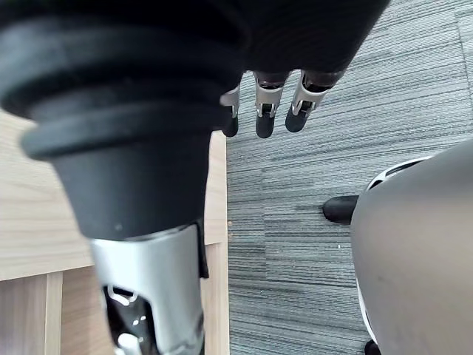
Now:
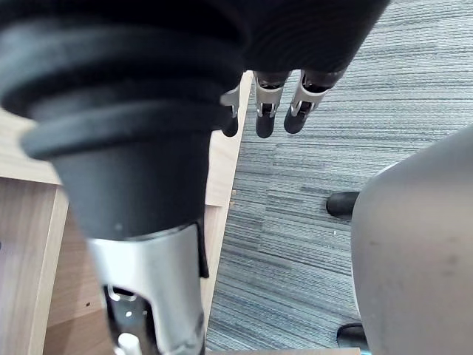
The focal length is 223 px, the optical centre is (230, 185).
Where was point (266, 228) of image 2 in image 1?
[269, 254]
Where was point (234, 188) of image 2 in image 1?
[229, 219]
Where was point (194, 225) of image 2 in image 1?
on the gripper
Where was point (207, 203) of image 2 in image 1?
[205, 241]
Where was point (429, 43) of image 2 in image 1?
[383, 50]
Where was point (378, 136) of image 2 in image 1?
[356, 144]
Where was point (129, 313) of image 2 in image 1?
moved
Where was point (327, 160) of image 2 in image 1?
[314, 176]
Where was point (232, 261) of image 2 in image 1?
[242, 295]
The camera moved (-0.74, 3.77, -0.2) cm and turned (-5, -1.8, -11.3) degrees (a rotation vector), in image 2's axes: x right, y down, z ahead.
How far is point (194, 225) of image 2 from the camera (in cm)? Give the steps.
In image 1: it moves with the camera, so can't triangulate
Depth by eye ≈ 5.8 cm
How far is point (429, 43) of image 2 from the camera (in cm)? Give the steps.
In image 1: (383, 50)
Lens distortion: too large to triangulate
Depth by eye ≈ 54.4 cm
